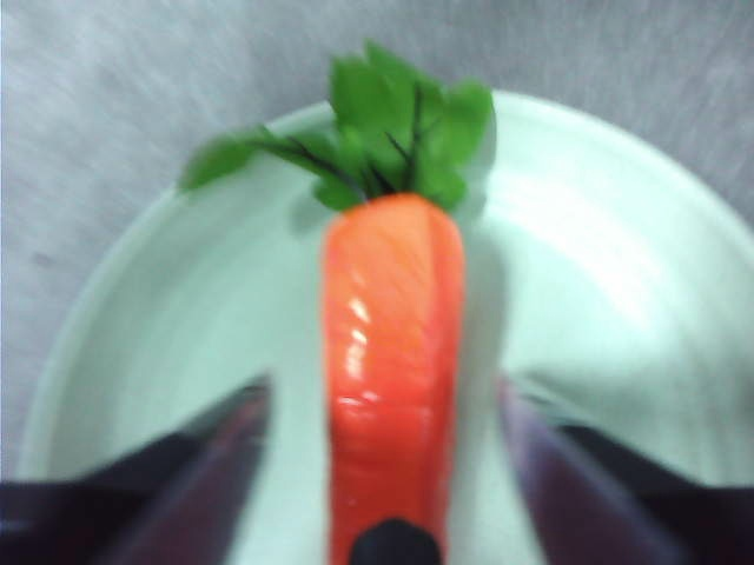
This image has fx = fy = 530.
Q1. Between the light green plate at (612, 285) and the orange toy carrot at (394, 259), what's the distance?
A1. 6.5 centimeters

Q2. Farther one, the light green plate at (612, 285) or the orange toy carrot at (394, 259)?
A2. the light green plate

